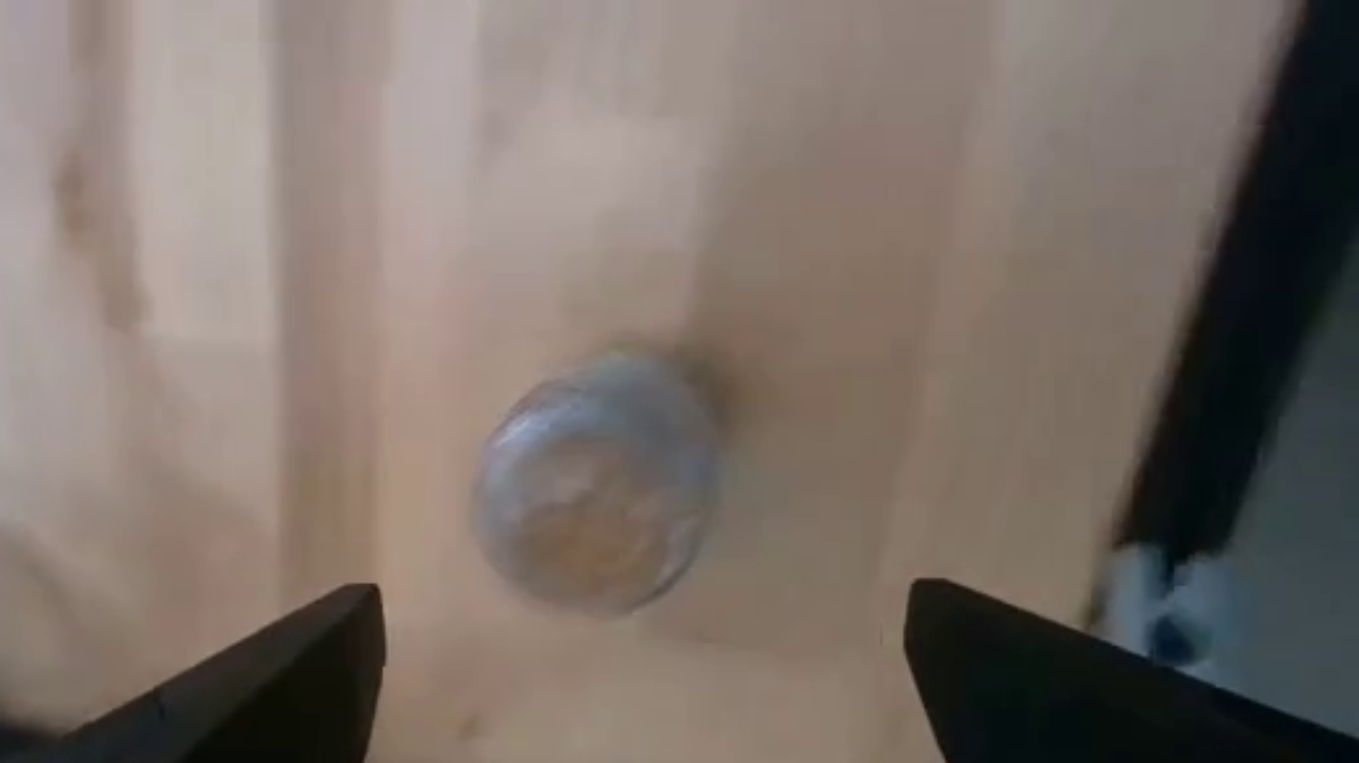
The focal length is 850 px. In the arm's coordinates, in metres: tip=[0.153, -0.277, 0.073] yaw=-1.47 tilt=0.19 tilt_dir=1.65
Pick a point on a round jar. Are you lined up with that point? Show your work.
Round jar: at (600, 488)
Where the gripper would land: (649, 553)
Gap right in the picture ≈ -0.007 m
Gap up in the picture ≈ 0.010 m
Picture right, in the arm's axes = (cos(yaw), sin(yaw)) = (cos(-1.47), sin(-1.47)) = (0.101, -0.995)
Picture up, in the arm's axes = (-sin(yaw), cos(yaw)) = (0.995, 0.101)
Move = gap right × picture right + gap up × picture up = -0.007 × (0.101, -0.995) + 0.010 × (0.995, 0.101) = (0.009, 0.008) m
Goal = tip + move = (0.153, -0.277) + (0.009, 0.008) = (0.162, -0.269) m
Distance to move = √(0.009² + 0.008²) = 0.012 m
Lined up (within 0.02 m)? 0.012 < 0.02, so yes
